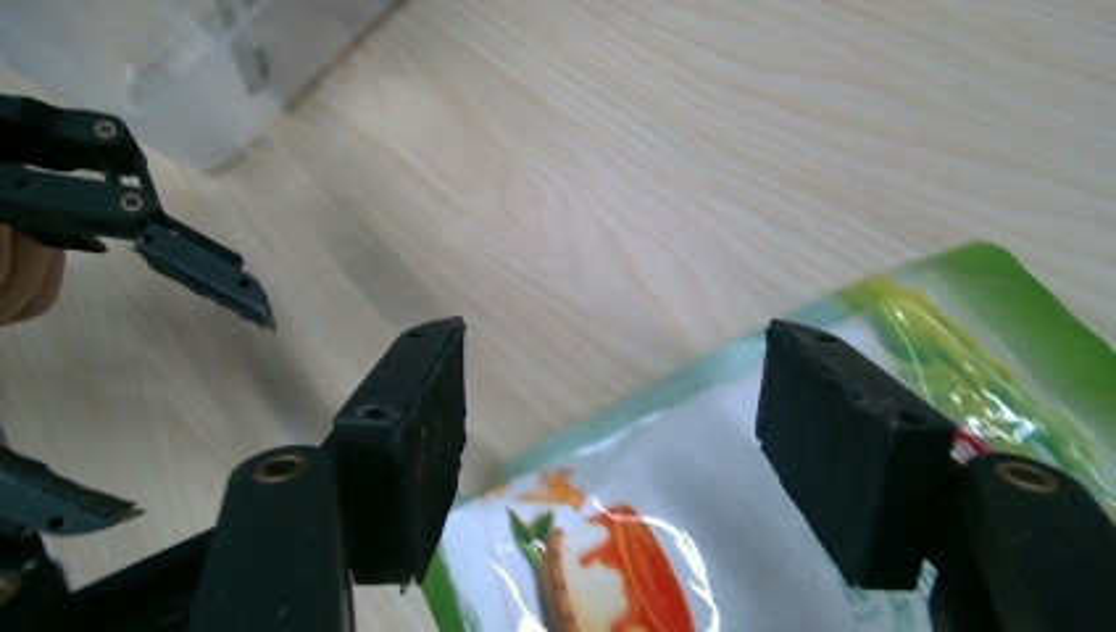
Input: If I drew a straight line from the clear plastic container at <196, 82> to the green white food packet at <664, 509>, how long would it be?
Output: 11.0 inches
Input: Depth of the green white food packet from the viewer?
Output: 5.7 inches
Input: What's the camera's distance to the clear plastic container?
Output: 10.4 inches
